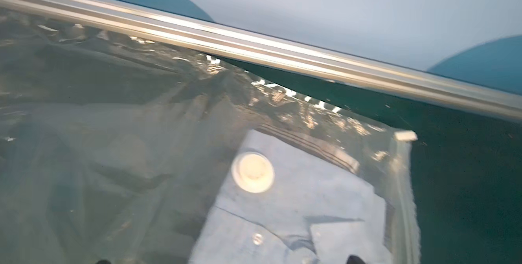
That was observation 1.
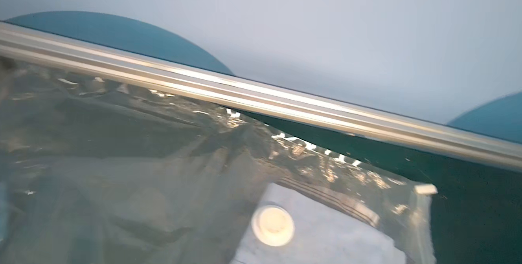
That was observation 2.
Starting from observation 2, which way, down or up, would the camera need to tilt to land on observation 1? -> Down
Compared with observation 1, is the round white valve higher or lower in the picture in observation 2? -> Lower
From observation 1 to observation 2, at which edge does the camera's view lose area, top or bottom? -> Bottom
